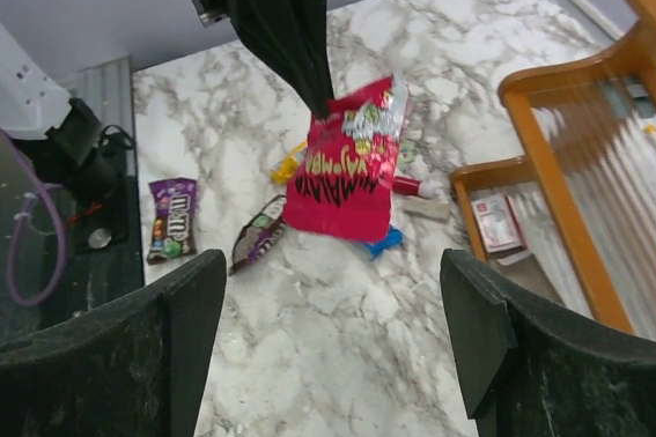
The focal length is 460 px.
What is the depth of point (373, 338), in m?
0.474
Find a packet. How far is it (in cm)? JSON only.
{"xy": [340, 187], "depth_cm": 27.8}
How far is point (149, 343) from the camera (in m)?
0.091
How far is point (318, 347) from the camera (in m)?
0.476
